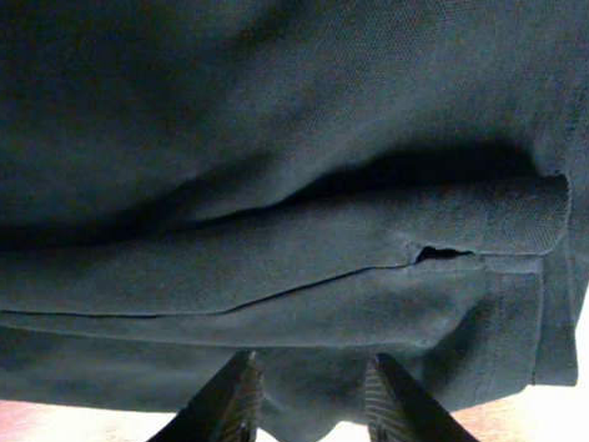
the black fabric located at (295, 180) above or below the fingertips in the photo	Above.
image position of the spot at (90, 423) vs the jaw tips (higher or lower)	Lower.
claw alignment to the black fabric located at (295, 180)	Left by 1 centimetre; up by 2 centimetres.
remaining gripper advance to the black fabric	8 centimetres.
